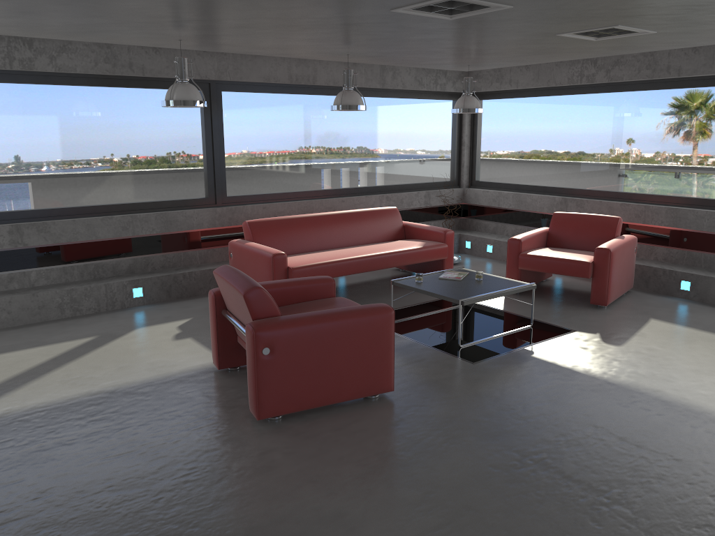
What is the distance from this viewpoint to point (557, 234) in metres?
7.52

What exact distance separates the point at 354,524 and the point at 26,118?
17.8 ft

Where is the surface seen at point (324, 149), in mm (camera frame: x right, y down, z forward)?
(-453, -1617, 8460)

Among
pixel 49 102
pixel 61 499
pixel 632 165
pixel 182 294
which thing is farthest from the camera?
pixel 632 165

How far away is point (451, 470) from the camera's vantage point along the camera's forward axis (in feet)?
11.4

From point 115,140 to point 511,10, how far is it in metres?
4.58

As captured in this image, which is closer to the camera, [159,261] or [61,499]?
[61,499]

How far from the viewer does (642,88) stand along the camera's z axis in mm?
7595

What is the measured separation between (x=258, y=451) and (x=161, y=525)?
0.79 metres

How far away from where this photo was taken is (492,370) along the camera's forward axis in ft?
16.1

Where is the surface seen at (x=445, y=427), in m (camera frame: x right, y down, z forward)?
(0.57, 1.02, 3.97)

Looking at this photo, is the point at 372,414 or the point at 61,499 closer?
the point at 61,499

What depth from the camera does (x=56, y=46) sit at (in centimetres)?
618

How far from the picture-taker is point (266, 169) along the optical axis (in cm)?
799

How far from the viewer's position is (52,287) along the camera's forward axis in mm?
6379

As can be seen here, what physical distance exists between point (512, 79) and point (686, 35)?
3870mm

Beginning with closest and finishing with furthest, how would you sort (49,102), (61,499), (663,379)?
(61,499) → (663,379) → (49,102)

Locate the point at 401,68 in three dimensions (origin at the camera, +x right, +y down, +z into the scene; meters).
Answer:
(0.62, -2.84, 8.83)

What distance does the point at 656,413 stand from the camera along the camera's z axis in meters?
4.15

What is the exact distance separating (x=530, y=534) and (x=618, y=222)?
5104mm

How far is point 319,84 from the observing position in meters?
8.07

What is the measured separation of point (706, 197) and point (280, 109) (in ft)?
17.2

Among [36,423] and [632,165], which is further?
[632,165]
